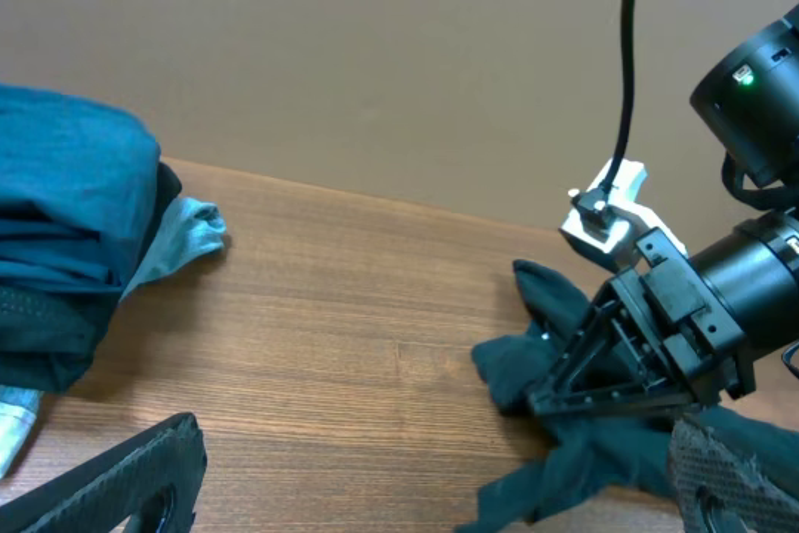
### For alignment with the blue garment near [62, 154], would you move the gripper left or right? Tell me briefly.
Aligning the TCP with the blue garment near [62, 154] requires a shift to the left.

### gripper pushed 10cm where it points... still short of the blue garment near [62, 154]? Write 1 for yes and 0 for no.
1

